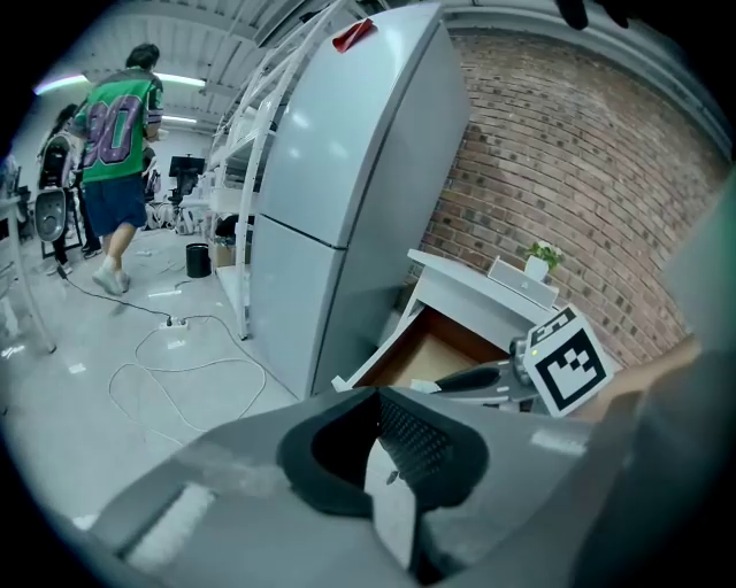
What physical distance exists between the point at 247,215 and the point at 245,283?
1.240 ft

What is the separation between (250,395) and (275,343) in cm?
26.1

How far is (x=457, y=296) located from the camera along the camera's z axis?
0.303m

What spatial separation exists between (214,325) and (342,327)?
840mm

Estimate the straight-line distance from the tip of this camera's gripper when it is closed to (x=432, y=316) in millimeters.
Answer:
363

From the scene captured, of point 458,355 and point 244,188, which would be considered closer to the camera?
point 458,355

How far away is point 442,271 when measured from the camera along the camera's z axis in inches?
10.20

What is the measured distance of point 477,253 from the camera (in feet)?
2.297

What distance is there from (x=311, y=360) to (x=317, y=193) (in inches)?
19.29

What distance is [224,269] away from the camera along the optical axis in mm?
1041

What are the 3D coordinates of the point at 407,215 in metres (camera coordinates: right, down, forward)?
(0.126, -0.284, 0.562)

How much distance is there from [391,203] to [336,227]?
20.2 cm

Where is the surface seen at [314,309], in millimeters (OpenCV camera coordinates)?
(-151, 33, 447)

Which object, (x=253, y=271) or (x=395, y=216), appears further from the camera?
(x=253, y=271)

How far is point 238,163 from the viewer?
1021 mm

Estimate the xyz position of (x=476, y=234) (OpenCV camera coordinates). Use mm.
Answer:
(474, -282, 689)

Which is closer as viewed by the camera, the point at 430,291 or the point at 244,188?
the point at 430,291

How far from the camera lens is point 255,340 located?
80.3 centimetres

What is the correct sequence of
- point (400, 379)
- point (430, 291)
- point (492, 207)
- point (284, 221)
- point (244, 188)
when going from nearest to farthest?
1. point (430, 291)
2. point (400, 379)
3. point (284, 221)
4. point (244, 188)
5. point (492, 207)

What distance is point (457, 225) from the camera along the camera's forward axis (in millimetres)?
730

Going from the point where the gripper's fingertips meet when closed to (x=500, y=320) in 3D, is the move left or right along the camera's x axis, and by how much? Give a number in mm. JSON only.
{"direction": "right", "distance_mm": 218}

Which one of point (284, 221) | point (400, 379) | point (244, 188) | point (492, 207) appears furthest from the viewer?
point (492, 207)

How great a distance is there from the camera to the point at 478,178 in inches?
24.65

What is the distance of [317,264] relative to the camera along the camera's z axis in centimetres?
40.9

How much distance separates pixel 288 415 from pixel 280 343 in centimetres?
65.4

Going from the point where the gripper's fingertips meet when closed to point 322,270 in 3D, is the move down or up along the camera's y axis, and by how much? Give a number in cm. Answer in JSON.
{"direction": "up", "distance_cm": 11.7}

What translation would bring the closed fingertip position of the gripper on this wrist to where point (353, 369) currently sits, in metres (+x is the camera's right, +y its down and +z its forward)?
(-0.107, 0.351, 0.813)
